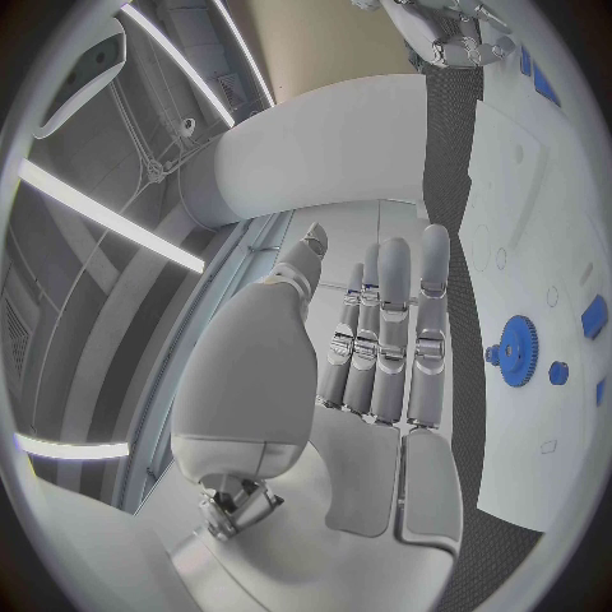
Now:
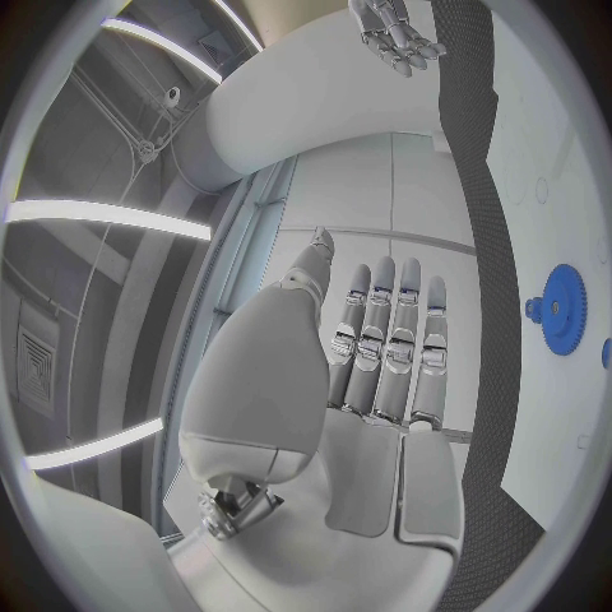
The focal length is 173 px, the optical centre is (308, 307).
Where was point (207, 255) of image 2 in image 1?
[196, 287]
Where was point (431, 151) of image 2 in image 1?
[414, 217]
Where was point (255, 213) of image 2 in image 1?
[248, 256]
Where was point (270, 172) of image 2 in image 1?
[266, 222]
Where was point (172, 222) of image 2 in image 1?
[167, 246]
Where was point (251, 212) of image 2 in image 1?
[244, 254]
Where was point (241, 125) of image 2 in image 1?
[246, 171]
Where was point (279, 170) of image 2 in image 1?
[274, 221]
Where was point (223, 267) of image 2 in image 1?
[210, 303]
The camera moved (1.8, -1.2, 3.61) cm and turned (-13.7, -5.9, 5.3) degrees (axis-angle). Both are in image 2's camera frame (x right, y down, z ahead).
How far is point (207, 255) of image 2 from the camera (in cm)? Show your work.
Match in image 1: (196, 287)
Lens distortion: too large to triangulate
Estimated depth ≈ 164.8 cm
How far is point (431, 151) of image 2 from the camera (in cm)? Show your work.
Match in image 1: (414, 217)
Lens distortion: too large to triangulate
Estimated depth ≈ 107.1 cm
